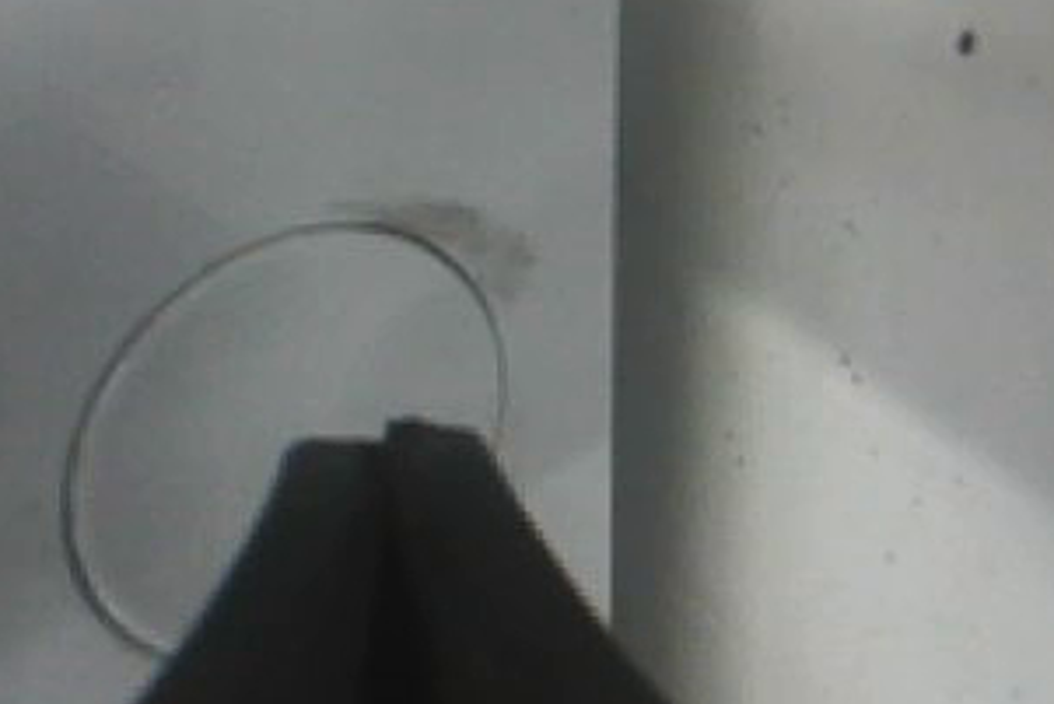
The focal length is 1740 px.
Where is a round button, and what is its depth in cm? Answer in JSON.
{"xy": [341, 330], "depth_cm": 12.5}
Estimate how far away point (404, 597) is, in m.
0.095
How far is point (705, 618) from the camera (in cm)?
16.8
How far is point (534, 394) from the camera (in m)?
0.136
